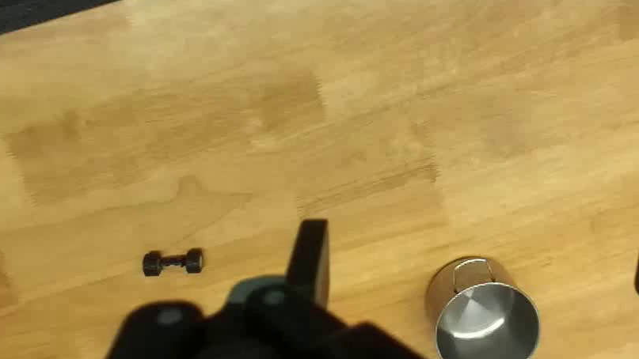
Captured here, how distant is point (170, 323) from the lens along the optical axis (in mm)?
107

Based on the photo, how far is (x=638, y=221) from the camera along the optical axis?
53.4 cm

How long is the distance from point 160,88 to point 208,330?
0.42 m

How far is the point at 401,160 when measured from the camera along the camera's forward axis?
52.0 cm

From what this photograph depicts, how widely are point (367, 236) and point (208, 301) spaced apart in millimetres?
162

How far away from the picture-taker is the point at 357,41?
1.614ft

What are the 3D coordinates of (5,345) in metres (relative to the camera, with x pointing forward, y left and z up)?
(0.578, 0.293, -0.156)

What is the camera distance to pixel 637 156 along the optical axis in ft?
1.69

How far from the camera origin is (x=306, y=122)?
1.680 ft

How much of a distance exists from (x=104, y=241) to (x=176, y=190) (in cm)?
8.2

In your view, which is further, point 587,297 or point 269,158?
point 587,297

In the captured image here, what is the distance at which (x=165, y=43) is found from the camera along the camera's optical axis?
0.50m

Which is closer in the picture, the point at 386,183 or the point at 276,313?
the point at 276,313

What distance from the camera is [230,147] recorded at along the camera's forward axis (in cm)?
52.0

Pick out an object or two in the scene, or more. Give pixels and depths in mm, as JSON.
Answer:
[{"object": "pot", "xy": [488, 328], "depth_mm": 558}, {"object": "black dumbbell", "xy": [173, 262], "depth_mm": 542}]

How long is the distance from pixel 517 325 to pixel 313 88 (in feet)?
0.95

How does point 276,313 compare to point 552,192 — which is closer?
point 276,313

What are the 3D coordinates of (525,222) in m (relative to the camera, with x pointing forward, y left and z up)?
(0.536, -0.195, -0.041)
